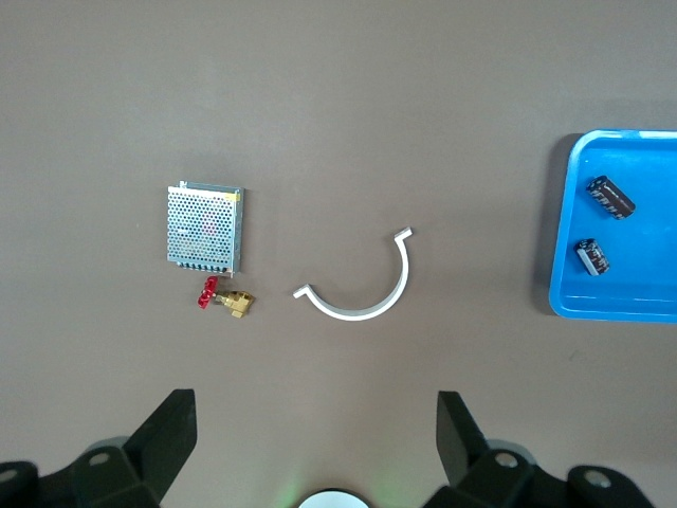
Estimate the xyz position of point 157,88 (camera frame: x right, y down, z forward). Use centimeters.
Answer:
(-26.6, -24.5, 58.5)

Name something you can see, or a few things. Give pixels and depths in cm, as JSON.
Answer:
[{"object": "capacitors", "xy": [592, 257], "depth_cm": 57.2}]

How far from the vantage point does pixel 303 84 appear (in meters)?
0.572

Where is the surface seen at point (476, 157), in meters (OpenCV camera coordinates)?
(0.191, -0.144, 0.580)

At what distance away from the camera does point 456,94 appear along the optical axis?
0.563 metres

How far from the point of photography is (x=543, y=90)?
0.555 metres

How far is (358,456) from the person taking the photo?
700mm

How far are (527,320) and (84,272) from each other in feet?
2.313

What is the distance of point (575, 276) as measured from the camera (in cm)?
60.9

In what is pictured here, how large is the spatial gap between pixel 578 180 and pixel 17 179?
837 millimetres

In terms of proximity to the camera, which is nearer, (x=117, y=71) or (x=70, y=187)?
(x=117, y=71)

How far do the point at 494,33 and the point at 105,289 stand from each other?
0.694 metres

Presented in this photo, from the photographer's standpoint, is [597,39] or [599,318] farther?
[599,318]

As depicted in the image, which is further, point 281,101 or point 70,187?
point 70,187

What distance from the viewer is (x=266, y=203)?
612 mm

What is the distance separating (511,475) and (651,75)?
651 mm

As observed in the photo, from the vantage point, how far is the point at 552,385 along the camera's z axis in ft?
2.135

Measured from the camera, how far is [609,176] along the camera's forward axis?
574mm
